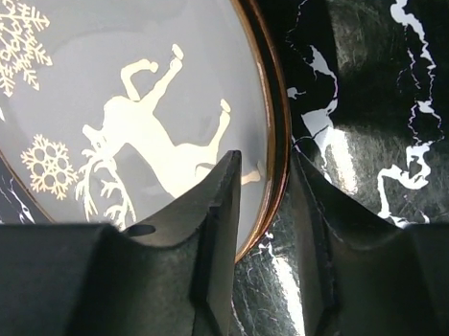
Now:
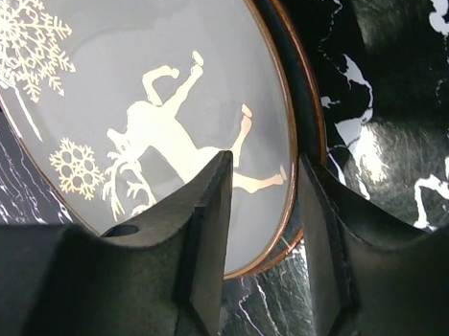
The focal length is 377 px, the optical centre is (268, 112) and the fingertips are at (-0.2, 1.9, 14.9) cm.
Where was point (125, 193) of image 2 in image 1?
[99, 193]
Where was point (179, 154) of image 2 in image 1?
[156, 151]
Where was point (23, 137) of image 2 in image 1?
out of view
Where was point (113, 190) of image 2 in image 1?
[87, 189]
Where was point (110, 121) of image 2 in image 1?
[86, 117]
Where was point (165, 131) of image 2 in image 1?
[142, 127]
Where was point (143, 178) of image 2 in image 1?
[118, 177]
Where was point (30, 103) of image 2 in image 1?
[2, 98]
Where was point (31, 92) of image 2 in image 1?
[4, 86]
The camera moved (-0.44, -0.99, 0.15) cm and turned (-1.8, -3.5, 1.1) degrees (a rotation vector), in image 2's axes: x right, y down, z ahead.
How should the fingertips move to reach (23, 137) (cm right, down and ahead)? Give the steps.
Match in image 1: out of view, so can't triangulate
Depth ≈ 24.7 cm
Right of the camera ≈ -16.3 cm
Down from the camera ≈ 1.7 cm
From the fingertips = (right, down, depth) - fingertips = (-16.3, 1.7, 24.7) - (-0.2, 1.9, 14.9) = (-16.1, -0.2, 9.8) cm
Between the fingers? no
